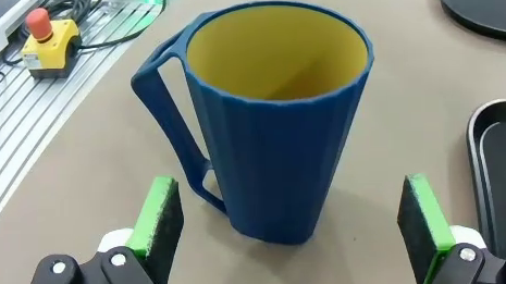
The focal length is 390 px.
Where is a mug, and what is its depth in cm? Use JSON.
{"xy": [275, 72], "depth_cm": 20.8}
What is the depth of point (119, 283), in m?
0.082
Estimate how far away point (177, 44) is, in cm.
16.2
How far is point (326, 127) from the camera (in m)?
0.147
